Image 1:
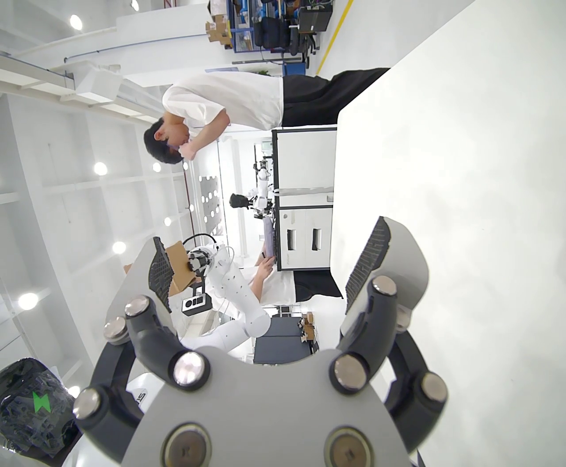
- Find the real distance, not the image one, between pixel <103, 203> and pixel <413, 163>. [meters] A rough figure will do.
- 8.0 m
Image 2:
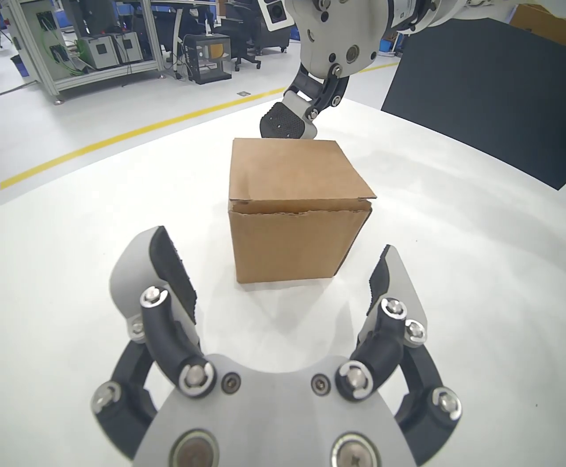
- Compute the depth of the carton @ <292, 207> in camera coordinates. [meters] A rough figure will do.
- 0.1 m
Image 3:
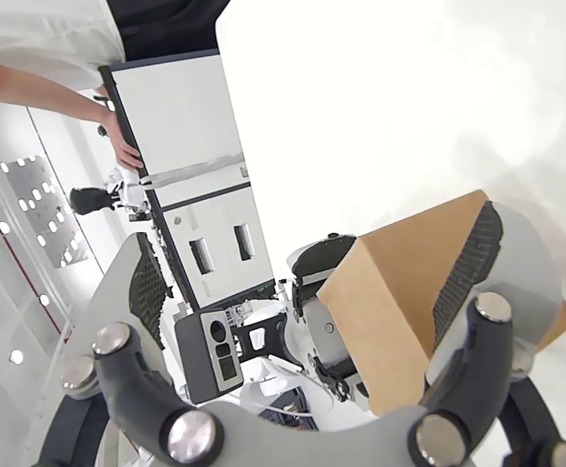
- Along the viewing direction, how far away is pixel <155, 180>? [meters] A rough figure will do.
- 0.9 m
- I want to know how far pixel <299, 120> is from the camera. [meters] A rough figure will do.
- 0.4 m
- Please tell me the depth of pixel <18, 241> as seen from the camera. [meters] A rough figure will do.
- 6.0 m
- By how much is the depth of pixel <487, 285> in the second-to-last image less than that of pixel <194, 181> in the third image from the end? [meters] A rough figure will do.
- 7.3 m
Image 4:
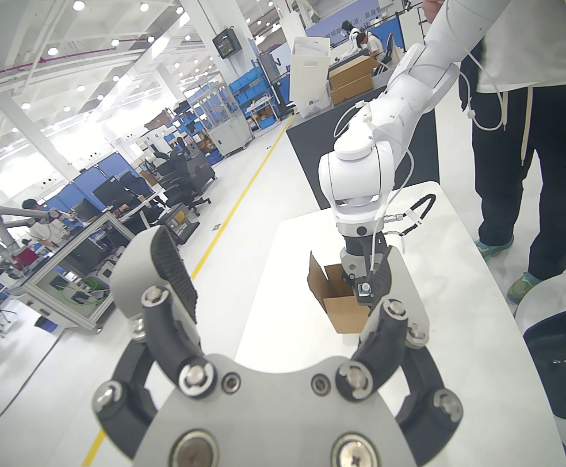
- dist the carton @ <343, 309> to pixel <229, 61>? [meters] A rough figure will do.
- 8.1 m
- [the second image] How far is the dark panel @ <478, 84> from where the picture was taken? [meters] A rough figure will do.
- 0.7 m
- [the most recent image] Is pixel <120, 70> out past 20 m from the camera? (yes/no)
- no
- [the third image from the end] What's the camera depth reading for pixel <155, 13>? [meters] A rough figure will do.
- 2.1 m
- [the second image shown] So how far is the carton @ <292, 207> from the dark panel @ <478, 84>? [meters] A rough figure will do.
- 1.0 m
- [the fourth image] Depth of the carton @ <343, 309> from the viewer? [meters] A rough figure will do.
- 0.4 m
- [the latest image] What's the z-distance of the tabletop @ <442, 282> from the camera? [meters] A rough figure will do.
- 0.4 m
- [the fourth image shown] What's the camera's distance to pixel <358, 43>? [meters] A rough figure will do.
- 3.6 m
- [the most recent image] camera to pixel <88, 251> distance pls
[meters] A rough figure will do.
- 2.8 m
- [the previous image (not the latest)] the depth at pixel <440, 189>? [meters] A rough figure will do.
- 0.2 m
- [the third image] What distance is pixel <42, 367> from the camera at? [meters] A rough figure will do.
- 6.0 m
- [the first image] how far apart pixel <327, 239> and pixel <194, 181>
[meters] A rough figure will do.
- 7.2 m
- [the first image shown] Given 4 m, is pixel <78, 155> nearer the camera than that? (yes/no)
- no
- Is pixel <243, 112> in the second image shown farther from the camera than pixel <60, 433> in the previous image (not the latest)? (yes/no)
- yes
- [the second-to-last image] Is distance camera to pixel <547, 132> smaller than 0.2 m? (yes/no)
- yes
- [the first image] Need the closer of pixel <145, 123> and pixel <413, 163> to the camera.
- pixel <413, 163>
